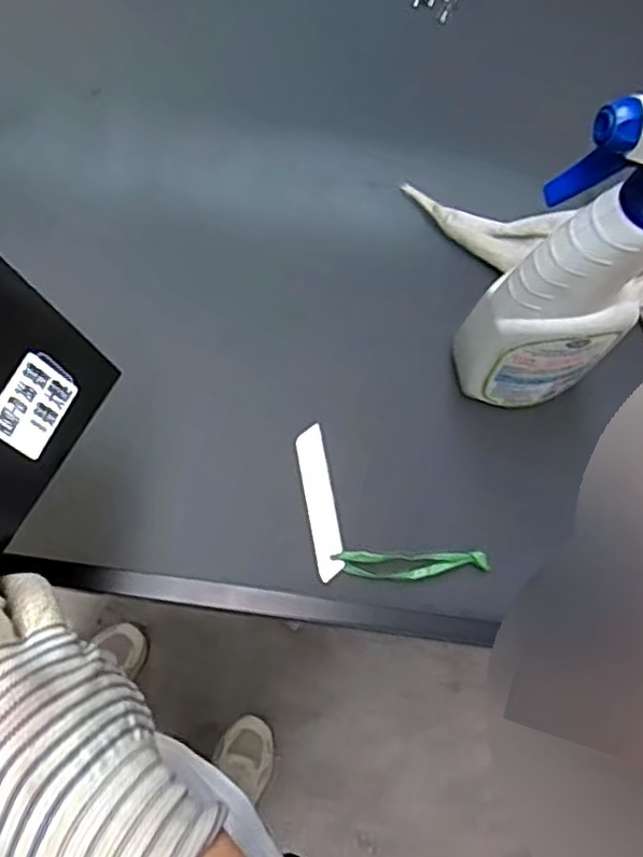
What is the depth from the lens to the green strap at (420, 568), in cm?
47.4
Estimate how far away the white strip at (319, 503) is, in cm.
49.3
